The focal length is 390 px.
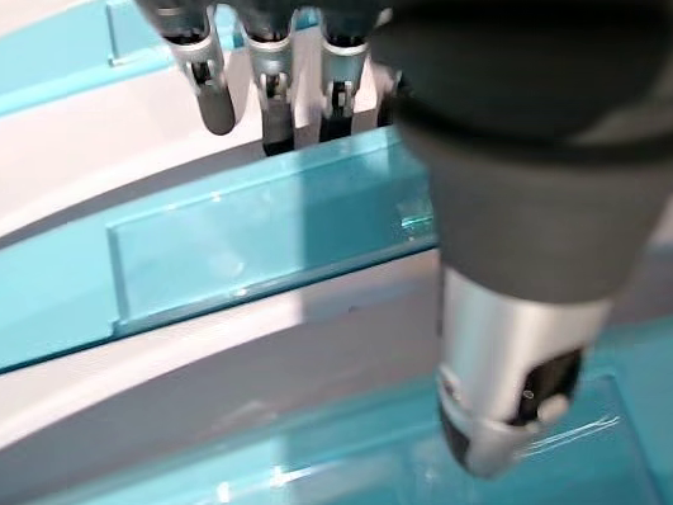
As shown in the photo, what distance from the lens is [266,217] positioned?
13.9 centimetres

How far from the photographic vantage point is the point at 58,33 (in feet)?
0.66

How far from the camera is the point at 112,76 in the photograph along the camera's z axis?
19.2 centimetres

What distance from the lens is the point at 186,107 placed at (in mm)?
188

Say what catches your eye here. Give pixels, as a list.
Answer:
- clear blue handle strip (274,232)

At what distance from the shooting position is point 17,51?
199mm

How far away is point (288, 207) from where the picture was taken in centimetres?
13.8

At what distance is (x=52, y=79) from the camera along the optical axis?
191mm
